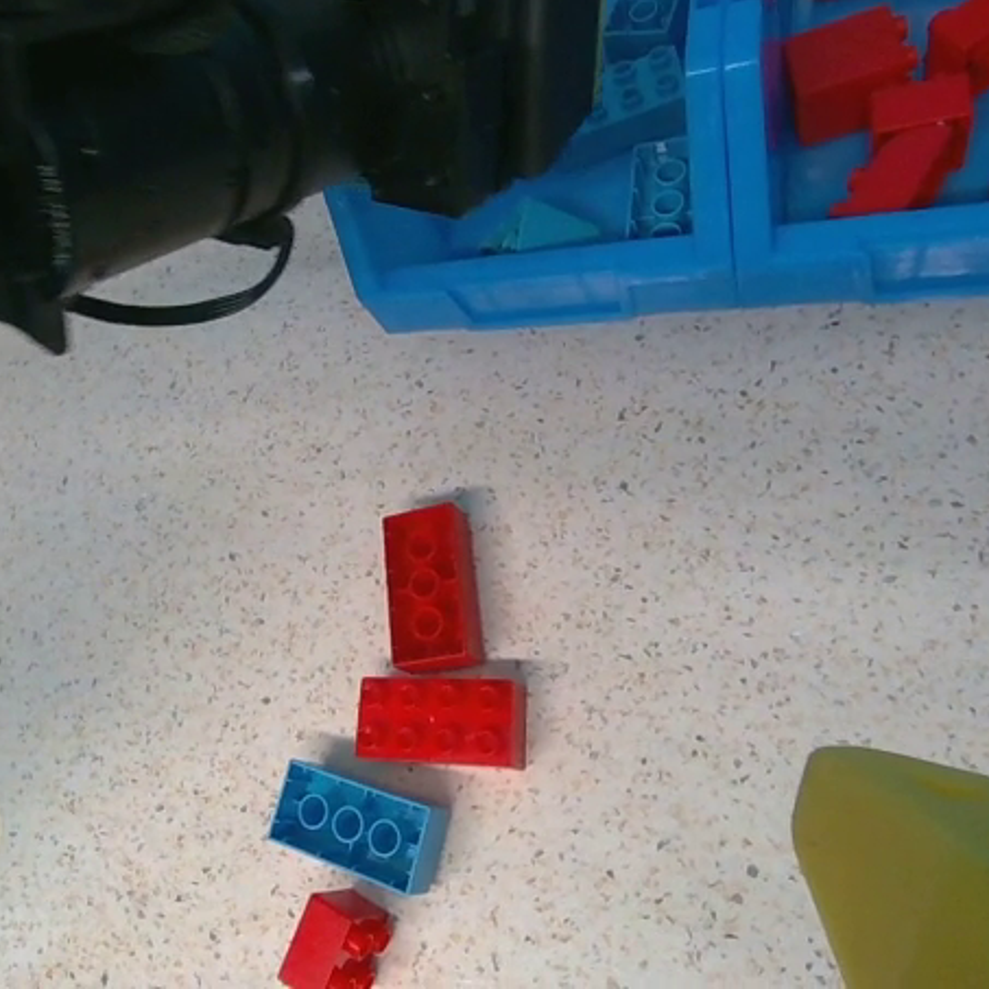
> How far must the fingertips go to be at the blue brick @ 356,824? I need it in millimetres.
around 251 millimetres
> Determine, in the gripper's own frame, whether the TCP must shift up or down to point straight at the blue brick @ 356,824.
down
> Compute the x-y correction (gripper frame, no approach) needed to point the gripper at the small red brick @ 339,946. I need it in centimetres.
left 1.6 centimetres, down 20.9 centimetres
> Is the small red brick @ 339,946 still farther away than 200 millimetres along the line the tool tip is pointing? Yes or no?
no
